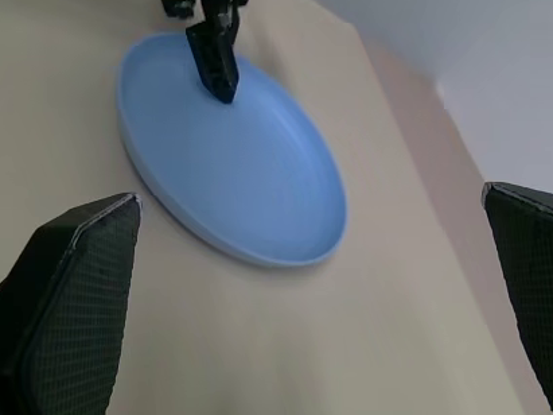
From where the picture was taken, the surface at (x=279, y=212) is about 0.375 m away.
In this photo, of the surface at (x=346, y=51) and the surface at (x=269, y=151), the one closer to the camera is the surface at (x=269, y=151).
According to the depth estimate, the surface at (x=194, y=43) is 0.363 m from the camera.
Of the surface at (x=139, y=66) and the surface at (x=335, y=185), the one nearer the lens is the surface at (x=139, y=66).
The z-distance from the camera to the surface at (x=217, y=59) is 0.368 m.
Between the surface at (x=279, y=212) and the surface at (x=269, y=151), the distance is 0.062 m.
